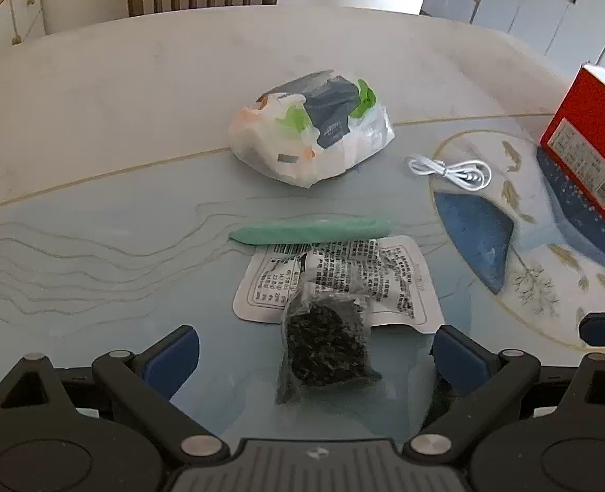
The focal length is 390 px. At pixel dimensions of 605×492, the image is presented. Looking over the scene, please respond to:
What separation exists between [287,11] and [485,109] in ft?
0.96

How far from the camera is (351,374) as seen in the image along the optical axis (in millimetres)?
165

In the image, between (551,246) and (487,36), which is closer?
(551,246)

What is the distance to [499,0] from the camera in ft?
6.38

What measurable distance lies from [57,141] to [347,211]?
0.771 feet

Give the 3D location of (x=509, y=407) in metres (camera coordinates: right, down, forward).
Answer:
(0.044, 0.035, 0.070)

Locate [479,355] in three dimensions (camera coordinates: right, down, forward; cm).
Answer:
(5.1, 3.2, 10.2)

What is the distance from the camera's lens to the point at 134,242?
0.22 m

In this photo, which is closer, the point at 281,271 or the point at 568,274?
the point at 281,271

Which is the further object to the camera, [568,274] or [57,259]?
[568,274]

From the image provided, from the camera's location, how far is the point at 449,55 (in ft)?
1.53

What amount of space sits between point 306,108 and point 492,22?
2620 mm

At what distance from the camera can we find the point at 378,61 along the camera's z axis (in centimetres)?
41.1

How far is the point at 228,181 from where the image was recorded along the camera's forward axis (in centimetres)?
26.1

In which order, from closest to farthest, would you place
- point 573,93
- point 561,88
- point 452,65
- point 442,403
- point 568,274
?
point 442,403 < point 568,274 < point 573,93 < point 452,65 < point 561,88

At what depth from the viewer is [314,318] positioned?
18.0 cm

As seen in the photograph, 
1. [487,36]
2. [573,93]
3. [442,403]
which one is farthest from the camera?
[487,36]

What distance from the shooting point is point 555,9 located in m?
1.61

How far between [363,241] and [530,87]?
444mm

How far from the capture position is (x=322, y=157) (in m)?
0.25

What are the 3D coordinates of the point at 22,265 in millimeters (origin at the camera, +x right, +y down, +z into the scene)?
(-173, 13, 198)

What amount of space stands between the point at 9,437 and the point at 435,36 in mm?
627

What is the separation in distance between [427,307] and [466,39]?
0.52m
